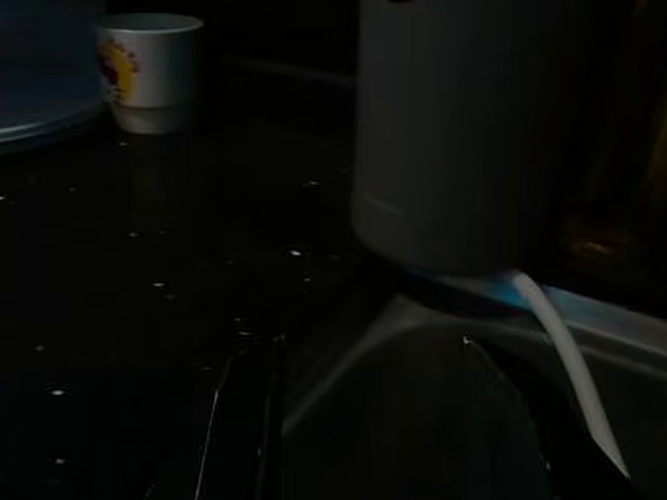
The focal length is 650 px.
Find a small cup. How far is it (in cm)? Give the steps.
Position in the image: (150, 51)
Endpoints: (102, 74), (198, 74)
Size in pixels = 198 - 102 = 96 px
Actual size ≈ 7.1 cm
Distance = focal length × actual size / size in pixels = 650 × 7.1 / 96 = 48.1 cm
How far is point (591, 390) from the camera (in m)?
0.329
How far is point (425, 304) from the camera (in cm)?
36.8
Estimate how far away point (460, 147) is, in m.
0.306
